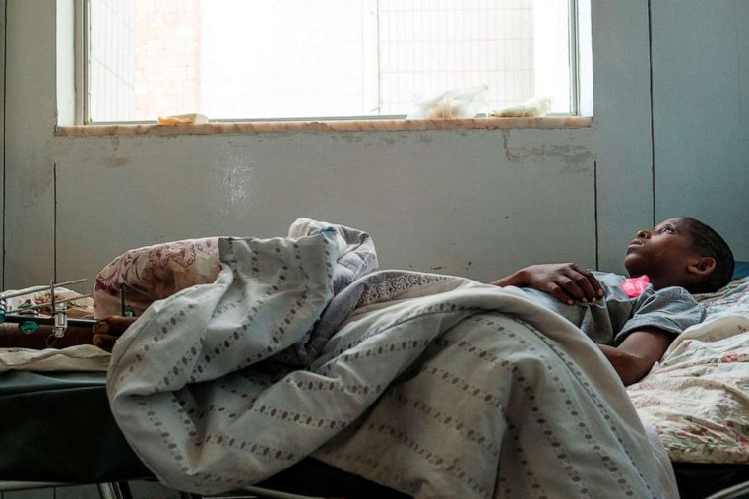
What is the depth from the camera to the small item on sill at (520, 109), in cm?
191.7
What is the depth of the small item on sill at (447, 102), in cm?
194.2
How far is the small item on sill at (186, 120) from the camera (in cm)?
198.3
